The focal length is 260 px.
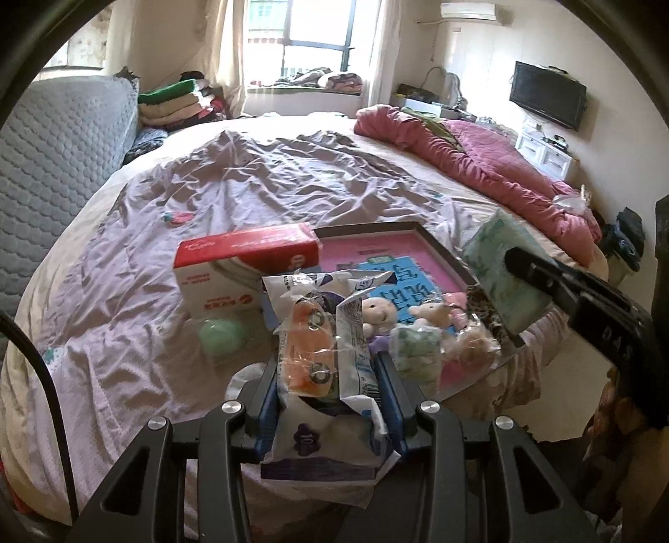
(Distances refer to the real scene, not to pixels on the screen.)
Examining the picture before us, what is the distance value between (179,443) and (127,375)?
0.800 feet

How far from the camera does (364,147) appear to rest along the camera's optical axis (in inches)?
37.73

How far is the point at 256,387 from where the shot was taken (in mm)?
91

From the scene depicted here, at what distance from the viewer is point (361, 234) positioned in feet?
1.43

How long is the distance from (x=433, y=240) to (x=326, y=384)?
0.40m

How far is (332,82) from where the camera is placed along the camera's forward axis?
225.7 centimetres

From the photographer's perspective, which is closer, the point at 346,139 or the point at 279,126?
the point at 346,139

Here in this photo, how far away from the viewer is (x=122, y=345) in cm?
23.7

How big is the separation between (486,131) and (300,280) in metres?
1.38

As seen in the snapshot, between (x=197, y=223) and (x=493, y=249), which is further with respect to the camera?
(x=197, y=223)

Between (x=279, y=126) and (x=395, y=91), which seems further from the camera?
(x=395, y=91)

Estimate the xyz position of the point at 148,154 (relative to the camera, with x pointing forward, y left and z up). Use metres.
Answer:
(0.845, 0.859, 0.646)

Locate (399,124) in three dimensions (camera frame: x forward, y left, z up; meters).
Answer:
(0.962, -0.310, 0.763)

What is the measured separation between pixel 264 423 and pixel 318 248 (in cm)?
24.4

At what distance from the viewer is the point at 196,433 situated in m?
0.07

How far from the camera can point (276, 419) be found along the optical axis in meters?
0.09

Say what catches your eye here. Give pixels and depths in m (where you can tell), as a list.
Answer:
- leopard-print cloth [481,305]: 0.297 m
- crinkled white snack bag [356,334]: 0.112 m
- wide bed [259,176]: 0.596 m
- bunched pink quilt [494,167]: 0.729 m
- wrapped brown toy [471,347]: 0.245 m
- grey padded headboard [63,167]

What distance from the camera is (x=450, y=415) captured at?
2.77 inches
